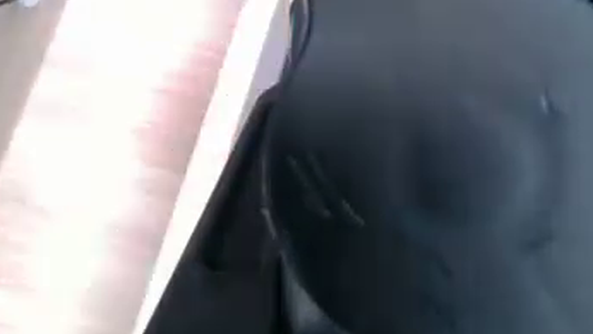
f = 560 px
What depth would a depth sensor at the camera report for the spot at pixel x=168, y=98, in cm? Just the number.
59.5
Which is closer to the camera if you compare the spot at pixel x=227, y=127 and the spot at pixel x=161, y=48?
spot at pixel x=227, y=127
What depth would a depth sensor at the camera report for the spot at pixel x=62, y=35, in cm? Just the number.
61.3
